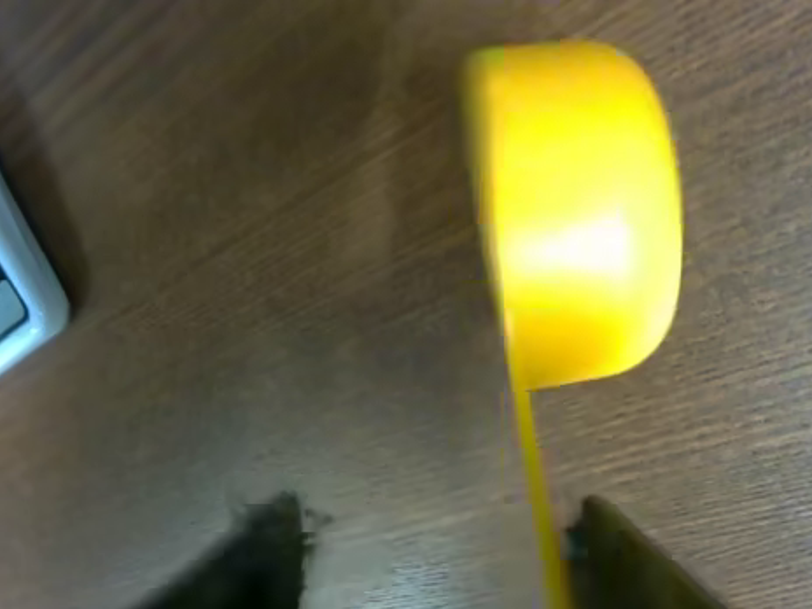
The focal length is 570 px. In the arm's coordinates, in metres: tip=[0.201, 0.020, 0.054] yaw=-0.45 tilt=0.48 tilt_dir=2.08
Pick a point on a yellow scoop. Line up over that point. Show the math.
Yellow scoop: at (574, 172)
Going straight down, the gripper lands at: (535, 409)
Error right in the image ≈ 0.017 m
Error up in the image ≈ 0.057 m
Image right, in the arm's axes = (cos(yaw), sin(yaw)) = (cos(-0.45), sin(-0.45)) = (0.900, -0.435)
Image up, in the arm's axes = (-sin(yaw), cos(yaw)) = (0.435, 0.900)
Move = error right * image right + error up * image up = 0.017 * (0.900, -0.435) + 0.057 * (0.435, 0.900) = (0.040, 0.044) m
New position = tip + move = (0.201, 0.020) + (0.040, 0.044) = (0.241, 0.064) m
Distance to move = sqrt(0.040^2 + 0.044^2) = 0.059 m
Lined up before the move (within 0.02 m)? 0.059 >= 0.02, so no
